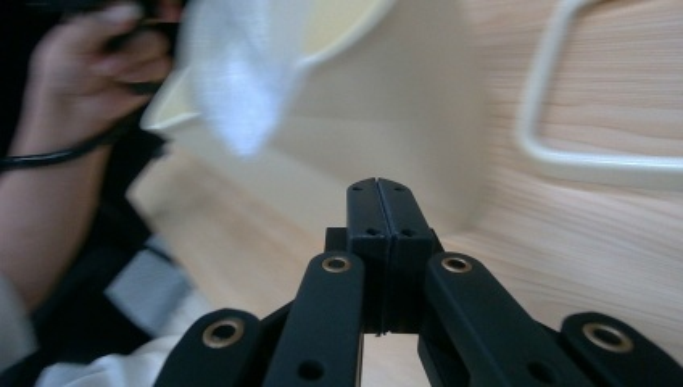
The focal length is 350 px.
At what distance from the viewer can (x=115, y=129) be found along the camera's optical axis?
0.328 meters

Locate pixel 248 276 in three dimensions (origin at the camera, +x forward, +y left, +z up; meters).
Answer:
(0.302, 0.079, -0.072)

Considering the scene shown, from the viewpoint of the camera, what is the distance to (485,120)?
25.2cm

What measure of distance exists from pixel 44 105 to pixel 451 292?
37.0cm

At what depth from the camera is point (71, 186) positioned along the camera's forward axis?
0.346 metres

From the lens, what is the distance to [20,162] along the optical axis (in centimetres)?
31.8

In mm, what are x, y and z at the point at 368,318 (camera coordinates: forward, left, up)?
(86, -7, -31)

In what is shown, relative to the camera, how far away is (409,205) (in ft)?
0.315

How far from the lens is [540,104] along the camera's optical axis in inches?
9.21

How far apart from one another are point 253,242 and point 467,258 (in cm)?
27.2

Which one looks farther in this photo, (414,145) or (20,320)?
(20,320)

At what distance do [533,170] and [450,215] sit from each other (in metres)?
0.059

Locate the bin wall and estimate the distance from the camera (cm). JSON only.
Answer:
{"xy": [379, 105], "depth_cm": 14.7}

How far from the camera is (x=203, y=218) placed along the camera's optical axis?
15.86 inches

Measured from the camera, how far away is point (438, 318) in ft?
0.250

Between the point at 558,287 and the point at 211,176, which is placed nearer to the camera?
the point at 558,287

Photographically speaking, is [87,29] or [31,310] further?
[31,310]

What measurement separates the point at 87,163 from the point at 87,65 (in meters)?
0.115
